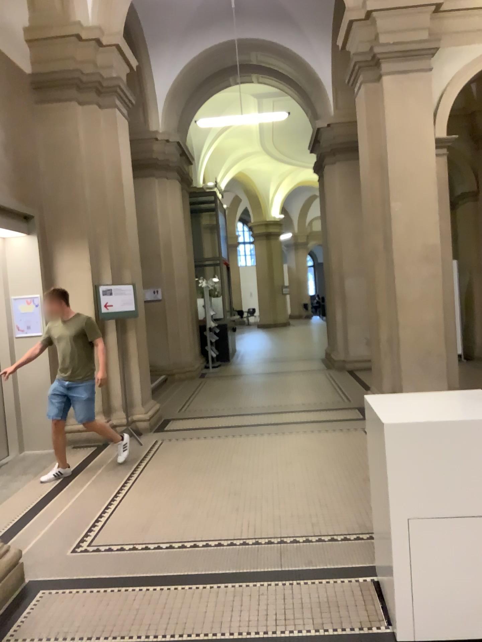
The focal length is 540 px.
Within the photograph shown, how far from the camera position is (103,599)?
2.88 m

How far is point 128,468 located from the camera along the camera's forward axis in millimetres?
4984

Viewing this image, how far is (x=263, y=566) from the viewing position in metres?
3.09

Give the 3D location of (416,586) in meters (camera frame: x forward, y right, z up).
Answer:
(2.32, 0.75, -1.16)

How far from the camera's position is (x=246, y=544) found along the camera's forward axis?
338cm

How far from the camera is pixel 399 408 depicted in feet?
8.03

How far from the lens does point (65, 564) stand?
3291 millimetres

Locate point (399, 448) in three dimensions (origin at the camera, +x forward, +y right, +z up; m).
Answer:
(2.28, 0.67, -0.55)

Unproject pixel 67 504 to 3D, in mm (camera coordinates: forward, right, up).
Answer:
(4242, -1373, -1459)

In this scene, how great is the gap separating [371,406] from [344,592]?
1011 millimetres

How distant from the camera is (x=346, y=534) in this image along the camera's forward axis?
3.39 m

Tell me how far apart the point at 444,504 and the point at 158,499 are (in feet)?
8.35

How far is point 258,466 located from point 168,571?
1.80m

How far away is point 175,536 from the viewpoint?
3562 millimetres

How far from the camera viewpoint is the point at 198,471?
480 cm
